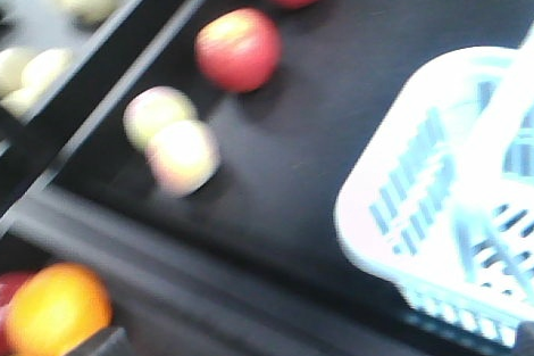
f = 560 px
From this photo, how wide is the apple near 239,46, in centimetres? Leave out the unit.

10.6

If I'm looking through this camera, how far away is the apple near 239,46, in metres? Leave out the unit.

0.684

